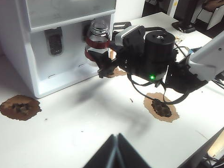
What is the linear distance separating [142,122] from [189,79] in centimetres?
19.5

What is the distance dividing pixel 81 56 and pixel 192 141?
0.397m

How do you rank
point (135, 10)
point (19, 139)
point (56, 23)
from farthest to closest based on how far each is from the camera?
1. point (135, 10)
2. point (19, 139)
3. point (56, 23)

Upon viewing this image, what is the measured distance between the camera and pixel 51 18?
458mm

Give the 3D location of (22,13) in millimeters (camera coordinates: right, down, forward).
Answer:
(-177, -139, 429)

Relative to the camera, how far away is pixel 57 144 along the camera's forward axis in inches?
19.75

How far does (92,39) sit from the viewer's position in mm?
542

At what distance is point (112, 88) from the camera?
25.57 inches

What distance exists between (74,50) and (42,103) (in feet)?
0.576

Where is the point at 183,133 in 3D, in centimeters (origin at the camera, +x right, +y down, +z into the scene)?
(18.6, 12.9, 55.0)

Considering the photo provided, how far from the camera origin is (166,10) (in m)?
2.302

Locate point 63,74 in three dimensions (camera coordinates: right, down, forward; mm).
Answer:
(-148, -29, 653)

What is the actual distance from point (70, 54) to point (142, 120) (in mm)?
282

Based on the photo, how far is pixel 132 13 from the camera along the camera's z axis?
0.997m

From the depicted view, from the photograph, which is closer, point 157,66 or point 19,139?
point 157,66

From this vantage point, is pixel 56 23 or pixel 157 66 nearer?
pixel 157 66

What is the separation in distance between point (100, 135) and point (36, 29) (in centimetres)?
28.5

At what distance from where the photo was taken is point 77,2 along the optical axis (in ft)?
1.551

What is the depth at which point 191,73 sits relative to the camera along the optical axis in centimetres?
42.0

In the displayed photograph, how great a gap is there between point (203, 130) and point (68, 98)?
1.247ft

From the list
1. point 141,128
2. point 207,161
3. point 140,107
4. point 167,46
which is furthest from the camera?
point 207,161

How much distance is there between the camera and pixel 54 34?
0.502 m

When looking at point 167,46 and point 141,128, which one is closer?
point 167,46
